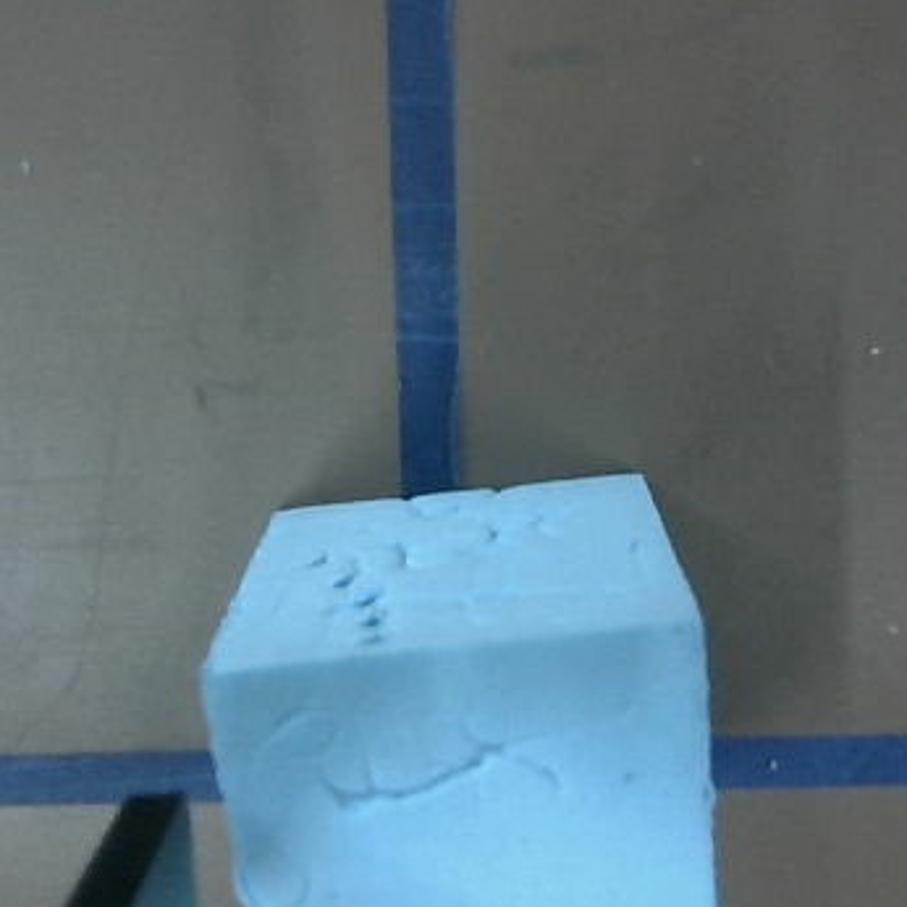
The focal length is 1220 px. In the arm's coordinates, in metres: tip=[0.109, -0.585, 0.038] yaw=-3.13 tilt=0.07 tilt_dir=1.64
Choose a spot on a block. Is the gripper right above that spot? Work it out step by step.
Block: pixel (454, 682)
Going straight down, the gripper lands at: (553, 813)
Error right in the picture ≈ -0.013 m
Error up in the picture ≈ 0.024 m
Picture right, in the arm's axes = (cos(yaw), sin(yaw)) = (cos(-3.13), sin(-3.13)) = (-1.000, -0.012)
Picture up, in the arm's axes = (-sin(yaw), cos(yaw)) = (0.012, -1.000)
Move = error right × picture right + error up × picture up = -0.013 × (-1.000, -0.012) + 0.024 × (0.012, -1.000) = (0.013, -0.024) m
Target = tip + move = (0.109, -0.585) + (0.013, -0.024) = (0.122, -0.609) m
Distance to move = √(0.013² + (-0.024)²) = 0.027 m
Lined up (within 0.02 m)? 0.027 ≥ 0.02, so no
